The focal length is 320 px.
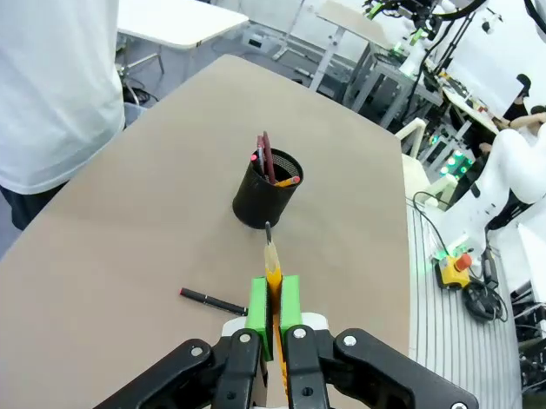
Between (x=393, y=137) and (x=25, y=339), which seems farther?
(x=393, y=137)

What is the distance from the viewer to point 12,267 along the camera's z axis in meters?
0.30

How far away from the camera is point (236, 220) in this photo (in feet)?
1.62

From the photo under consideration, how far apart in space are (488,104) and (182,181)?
2509 millimetres

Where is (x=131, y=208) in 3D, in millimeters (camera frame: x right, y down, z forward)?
(-209, 6, 436)

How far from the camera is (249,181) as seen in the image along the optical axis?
0.45 meters

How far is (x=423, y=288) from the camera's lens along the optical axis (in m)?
0.74

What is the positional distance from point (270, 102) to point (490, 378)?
948mm

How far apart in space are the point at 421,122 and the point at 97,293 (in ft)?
4.41

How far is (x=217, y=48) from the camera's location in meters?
3.20

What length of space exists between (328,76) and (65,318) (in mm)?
2873

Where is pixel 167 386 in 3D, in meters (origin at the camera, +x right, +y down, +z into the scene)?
(-0.034, 0.059, 0.086)

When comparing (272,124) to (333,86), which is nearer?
(272,124)

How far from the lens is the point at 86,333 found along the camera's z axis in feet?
0.99

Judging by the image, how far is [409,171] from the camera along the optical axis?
124.8 centimetres

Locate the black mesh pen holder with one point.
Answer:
[266, 191]

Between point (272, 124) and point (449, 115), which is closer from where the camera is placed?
point (272, 124)

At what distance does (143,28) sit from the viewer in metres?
0.86
